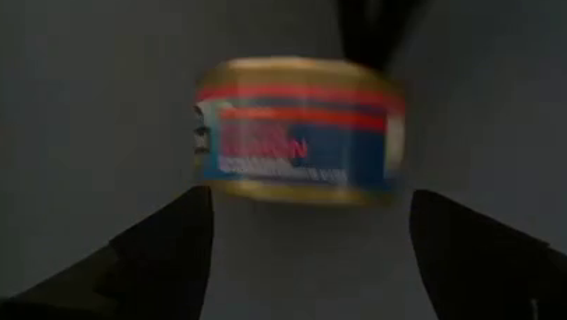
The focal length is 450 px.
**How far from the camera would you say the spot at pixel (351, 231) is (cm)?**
21.7 centimeters.

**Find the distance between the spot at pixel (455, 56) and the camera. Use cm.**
22.1 centimeters.

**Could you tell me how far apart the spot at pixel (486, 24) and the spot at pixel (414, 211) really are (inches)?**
6.1 inches.

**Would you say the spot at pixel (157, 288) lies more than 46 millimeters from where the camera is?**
Yes.

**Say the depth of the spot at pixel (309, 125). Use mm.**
142 millimeters.

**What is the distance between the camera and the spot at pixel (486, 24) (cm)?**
22.1 centimeters.

